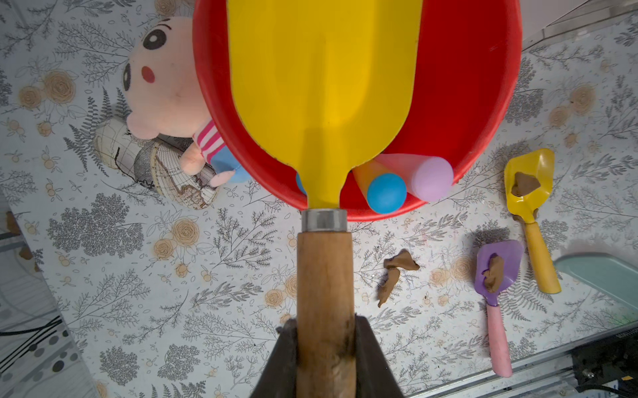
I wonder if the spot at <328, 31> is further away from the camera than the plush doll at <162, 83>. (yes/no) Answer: No.
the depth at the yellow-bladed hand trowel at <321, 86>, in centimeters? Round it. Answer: Around 9 centimeters.
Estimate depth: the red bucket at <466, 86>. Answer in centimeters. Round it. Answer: Around 18 centimeters.
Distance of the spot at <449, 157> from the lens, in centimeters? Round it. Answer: Around 17 centimeters.
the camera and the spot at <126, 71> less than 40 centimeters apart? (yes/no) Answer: Yes.
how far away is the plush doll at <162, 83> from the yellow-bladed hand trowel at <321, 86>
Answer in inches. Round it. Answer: Around 8 inches.
